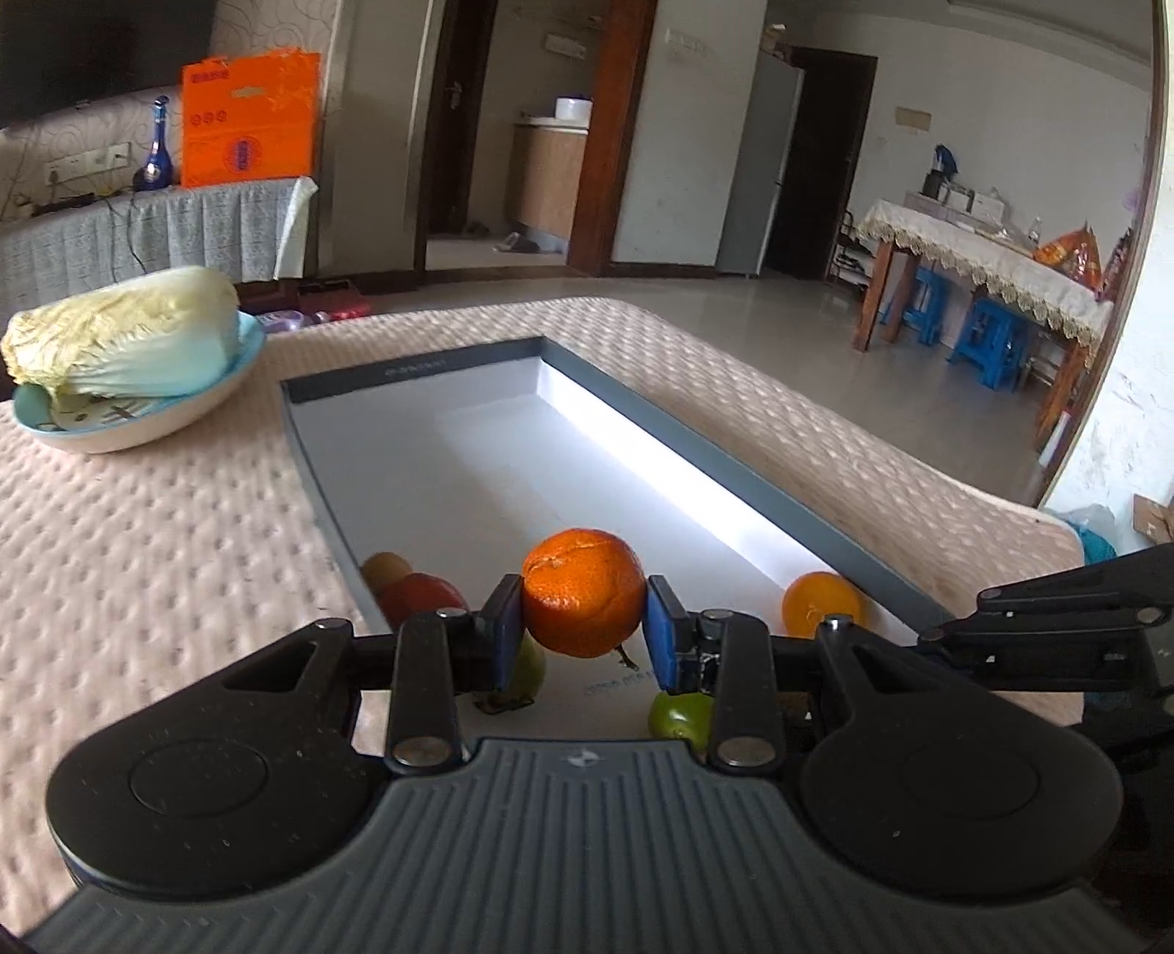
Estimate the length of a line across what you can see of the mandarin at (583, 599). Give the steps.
True span ≈ 3.7 cm
Edges: (583, 528), (583, 658)
Apparent span = 658 − 528 = 130 px
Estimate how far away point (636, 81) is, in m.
2.12
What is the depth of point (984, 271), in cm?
178.4
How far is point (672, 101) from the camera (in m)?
2.30
